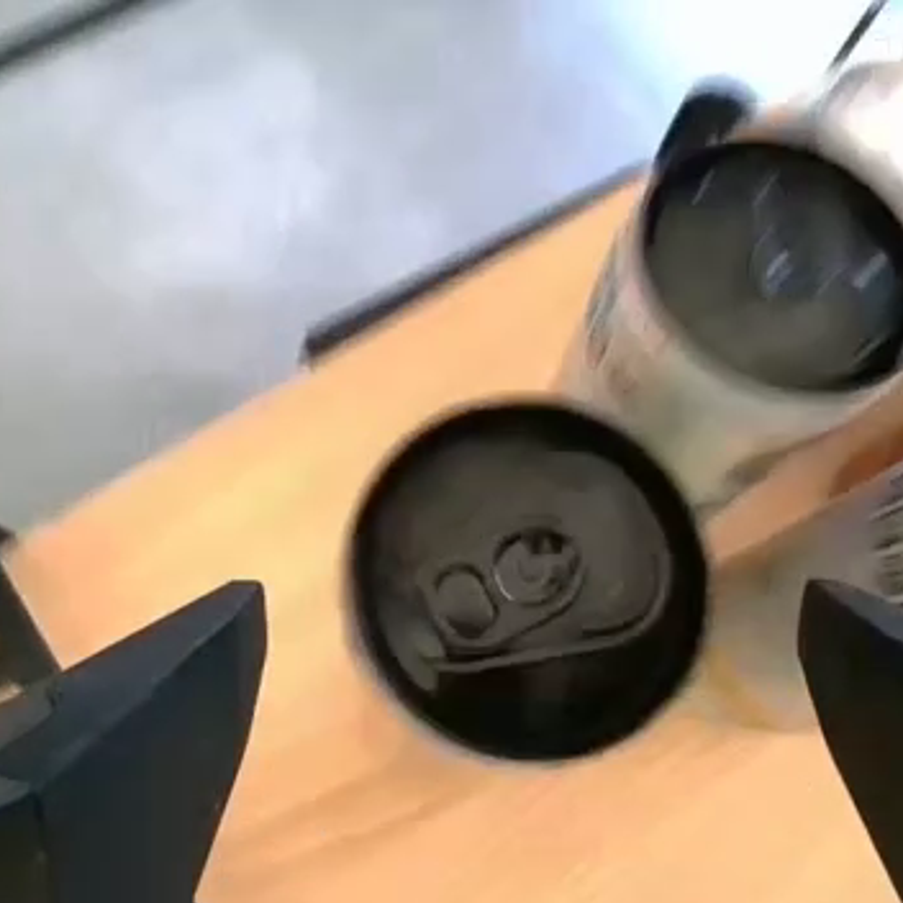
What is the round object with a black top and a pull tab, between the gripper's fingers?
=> It is a drink can seen from above.
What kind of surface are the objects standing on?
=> A light wooden tabletop
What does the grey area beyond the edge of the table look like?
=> Mottled grey with pale, blurry patches
